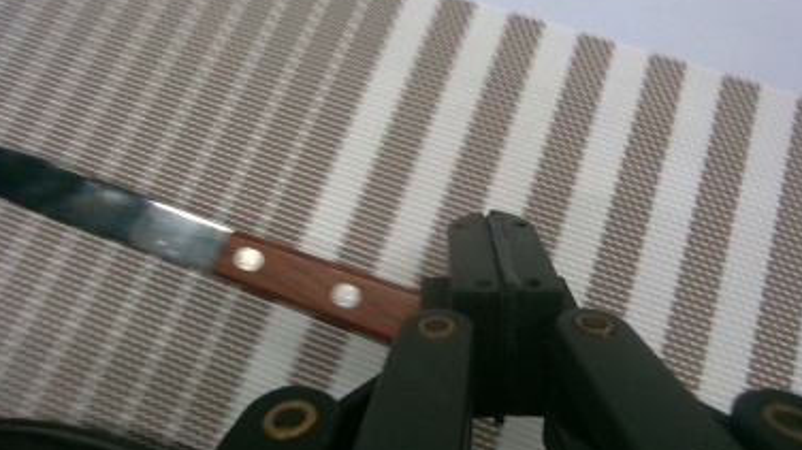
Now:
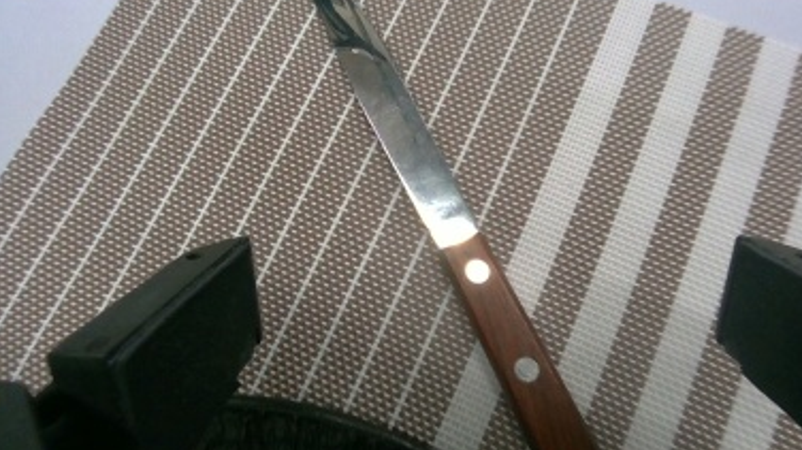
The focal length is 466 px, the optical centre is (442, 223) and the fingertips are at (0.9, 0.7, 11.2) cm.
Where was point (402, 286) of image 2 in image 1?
[176, 313]
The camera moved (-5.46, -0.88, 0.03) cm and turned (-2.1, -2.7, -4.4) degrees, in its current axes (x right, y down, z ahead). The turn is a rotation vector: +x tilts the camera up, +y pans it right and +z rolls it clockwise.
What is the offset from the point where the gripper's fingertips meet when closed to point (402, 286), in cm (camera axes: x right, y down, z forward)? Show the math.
In image 1: (176, 313)
Lens distortion: small
With the camera's turn undone = (176, 313) rotated by (2.1, 2.7, 4.4) degrees = (200, 274)
Parallax in x = 200 - 402 = -202 px
Pixels from centre = 200 - 442 = -242 px
Depth = (focal length * move right - pixels from centre * move ahead) / parallax = (466 * (-5.46) - (-242) * 0.03) / (-202) = (-2544.36 - (-7.26)) / (-202) = -2537.1 / (-202) = 12.6 cm
Right of the camera = (x - centre x) * depth / focal length = (402 - 442) * 12.6 / 466 = -1.1 cm
Down from the camera = (y - centre y) * depth / focal length = (286 - 223) * 12.6 / 466 = 1.7 cm
Offset = (right, down, depth) - fingertips = (-1.1, 1.7, 12.6) - (0.9, 0.7, 11.2) = (-2.0, 1.0, 1.4) cm
Between the fingers? maybe
